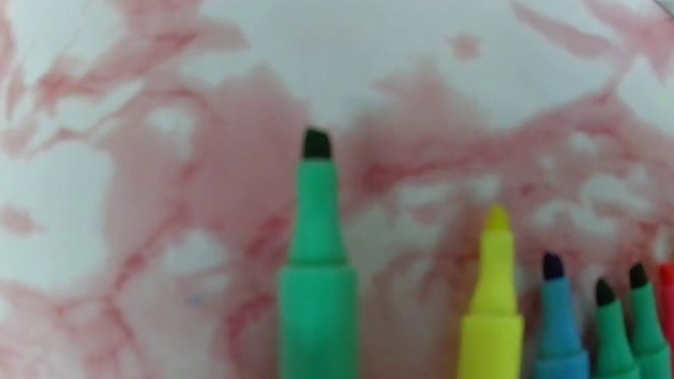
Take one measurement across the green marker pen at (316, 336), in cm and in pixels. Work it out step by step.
Real span ≈ 1.4 cm
Opposite edges: (279, 336), (359, 336)
Apparent span = 359 - 279 = 80 px
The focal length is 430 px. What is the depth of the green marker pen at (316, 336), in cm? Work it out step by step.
Distance = focal length * real span / apparent span = 430 * 1.4 / 80 = 7.5 cm
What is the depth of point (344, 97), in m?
0.109
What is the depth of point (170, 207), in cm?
10.3
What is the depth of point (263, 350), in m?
0.098
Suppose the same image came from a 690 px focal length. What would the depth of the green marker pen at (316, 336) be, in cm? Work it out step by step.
Distance = focal length * real span / apparent span = 690 * 1.4 / 80 = 12.1 cm
